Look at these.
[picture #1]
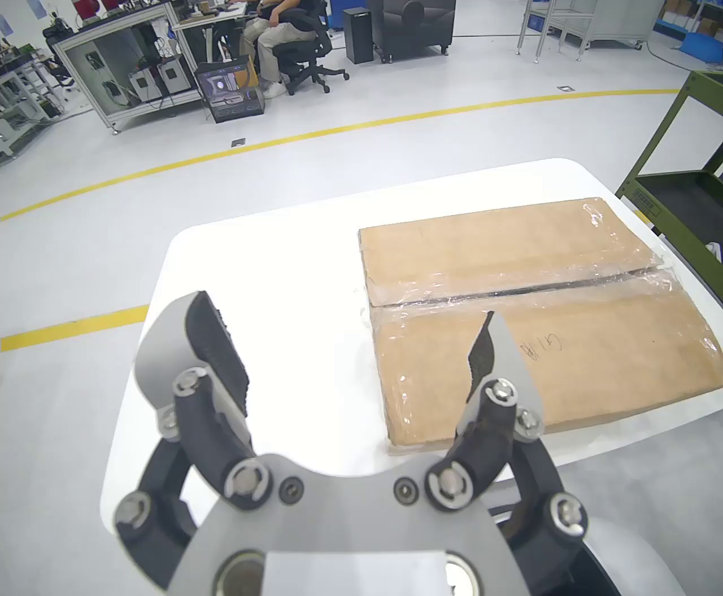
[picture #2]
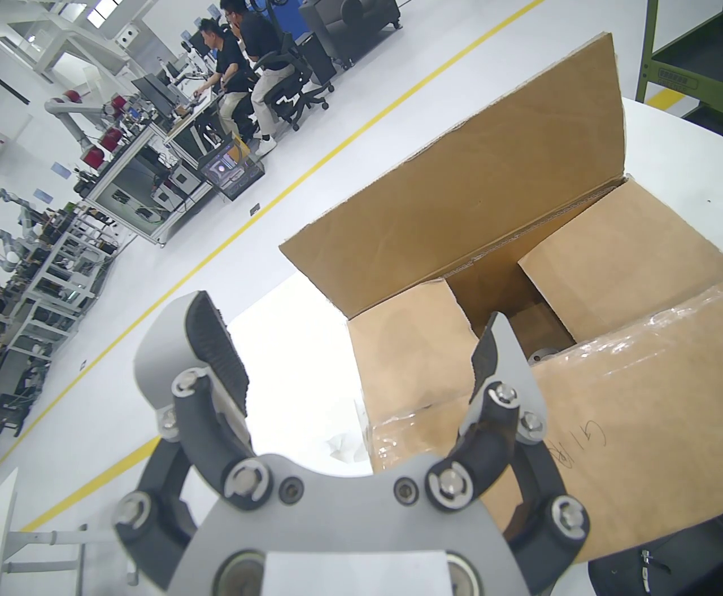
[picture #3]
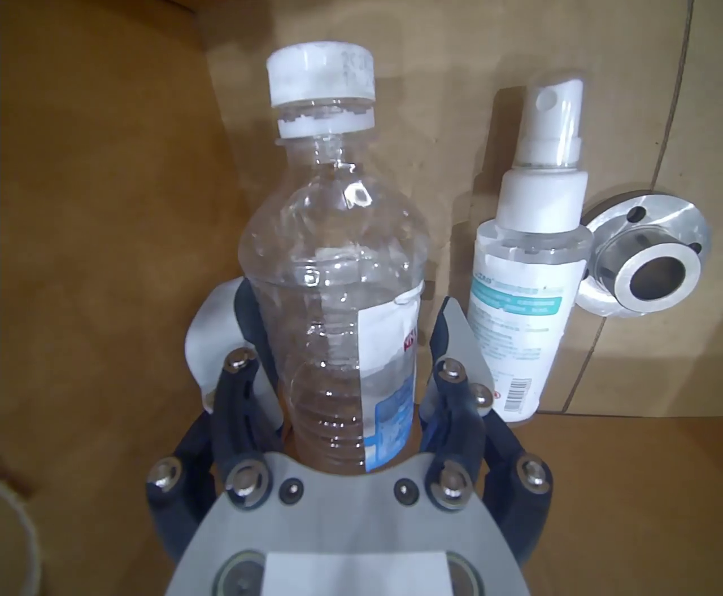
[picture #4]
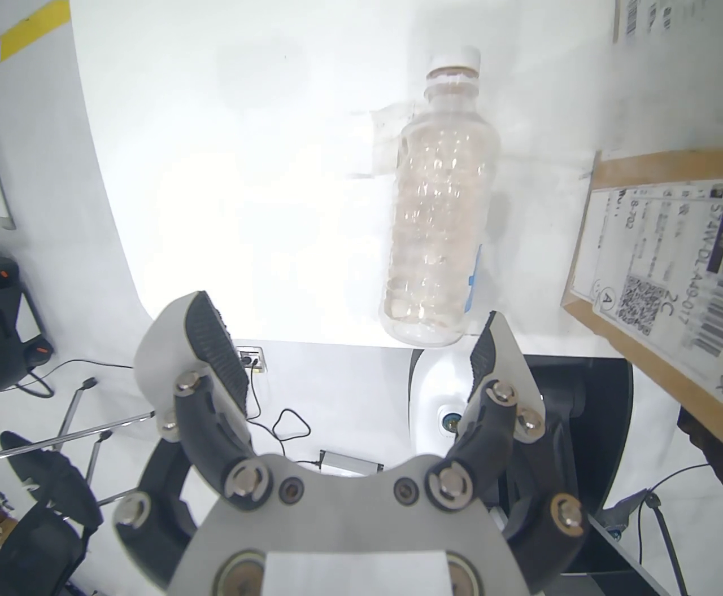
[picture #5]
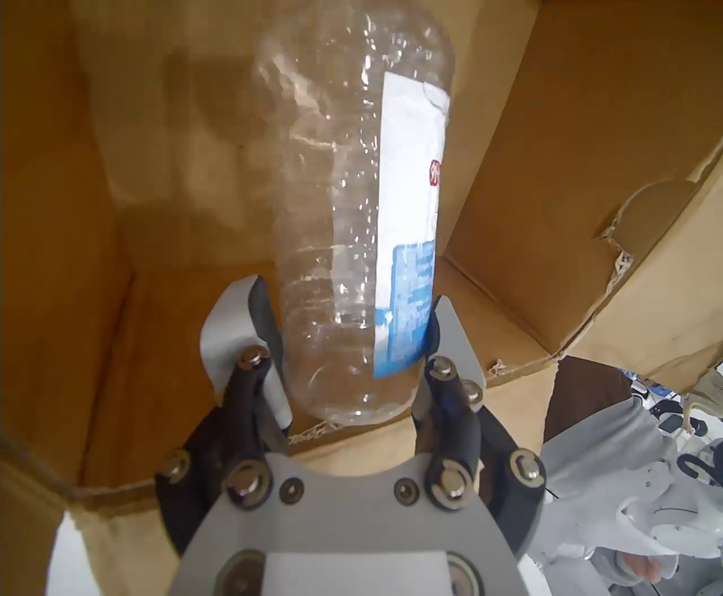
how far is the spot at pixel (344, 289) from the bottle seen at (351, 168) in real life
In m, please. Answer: approximately 0.04 meters
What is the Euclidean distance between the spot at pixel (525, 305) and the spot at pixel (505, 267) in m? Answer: approximately 0.04 meters
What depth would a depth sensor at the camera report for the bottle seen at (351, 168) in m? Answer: approximately 0.08 meters
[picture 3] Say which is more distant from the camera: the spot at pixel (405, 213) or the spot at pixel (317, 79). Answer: the spot at pixel (405, 213)
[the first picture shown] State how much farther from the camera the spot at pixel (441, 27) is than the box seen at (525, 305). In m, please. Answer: approximately 2.33 meters
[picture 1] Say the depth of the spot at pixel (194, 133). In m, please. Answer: approximately 2.28 meters
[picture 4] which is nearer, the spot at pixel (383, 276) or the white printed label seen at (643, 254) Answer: the white printed label seen at (643, 254)
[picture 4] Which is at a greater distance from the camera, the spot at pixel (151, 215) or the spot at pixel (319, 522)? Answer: the spot at pixel (151, 215)
